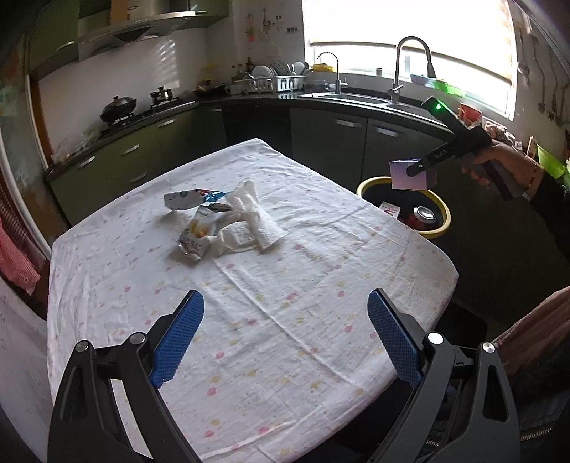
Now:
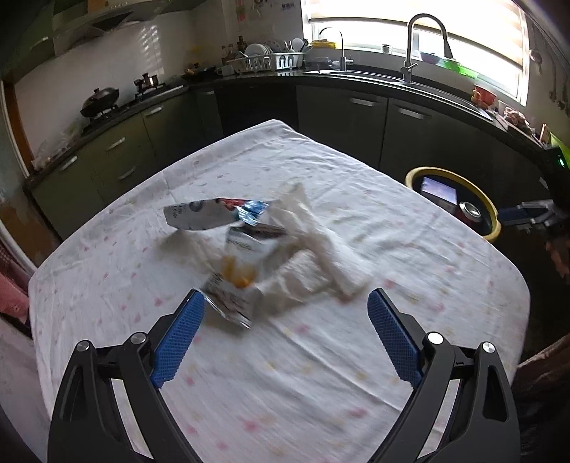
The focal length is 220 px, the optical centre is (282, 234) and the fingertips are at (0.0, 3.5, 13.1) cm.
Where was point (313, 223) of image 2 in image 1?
[252, 206]
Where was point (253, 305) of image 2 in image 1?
[204, 248]
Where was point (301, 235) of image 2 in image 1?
[242, 212]
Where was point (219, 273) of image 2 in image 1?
[188, 229]
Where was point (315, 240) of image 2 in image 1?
[250, 215]
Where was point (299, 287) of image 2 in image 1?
[233, 241]
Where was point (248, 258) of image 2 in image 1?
[205, 220]
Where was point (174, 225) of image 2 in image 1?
[169, 207]
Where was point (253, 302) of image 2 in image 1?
[204, 247]
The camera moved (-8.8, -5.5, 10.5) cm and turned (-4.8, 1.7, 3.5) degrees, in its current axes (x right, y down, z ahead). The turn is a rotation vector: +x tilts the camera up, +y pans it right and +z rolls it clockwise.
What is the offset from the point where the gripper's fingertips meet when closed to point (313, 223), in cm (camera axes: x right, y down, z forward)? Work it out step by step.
Same point in image 1: (252, 206)
Lens distortion: small
Corrected for the turn = (252, 206) rotated by (4.8, -1.7, -3.5) degrees = (243, 189)
Shift in x = 243 - 313 = -70 px
Pixels from centre = 243 - 282 = -39 px
Depth = (focal length · move right - pixels from centre · move ahead) / shift = (220 · (-8.8) - (-39) · 10.5) / (-70) = (-1936 - (-409.5)) / (-70) = -1526.5 / (-70) = 21.8 cm
Right of the camera = (x - centre x) · depth / focal length = (313 - 282) · 21.8 / 220 = 3.1 cm
Down from the camera = (y - centre y) · depth / focal length = (223 - 234) · 21.8 / 220 = -1.1 cm
From the fingertips = (right, down, depth) - fingertips = (3.1, -1.1, 21.8) - (0.0, 3.5, 13.1) = (3.1, -4.6, 8.7) cm
Would the fingertips close on that exact spot? no
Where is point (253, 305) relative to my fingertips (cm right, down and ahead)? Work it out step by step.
Same point in image 1: (204, 248)
Lens distortion: small
Corrected for the turn = (204, 248) rotated by (4.8, -1.7, -3.5) degrees = (197, 235)
Shift in y = 235 - 305 = -70 px
Pixels from centre = 235 - 234 = 1 px
Depth = (focal length · move down - pixels from centre · move ahead) / shift = (220 · (-5.5) - 1 · 10.5) / (-70) = (-1210 - 10.5) / (-70) = -1220.5 / (-70) = 17.4 cm
Right of the camera ≈ -2.4 cm
Down from the camera ≈ 5.8 cm
From the fingertips = (right, down, depth) - fingertips = (-2.4, 5.8, 17.4) - (0.0, 3.5, 13.1) = (-2.4, 2.3, 4.3) cm
Would the fingertips close on that exact spot? no
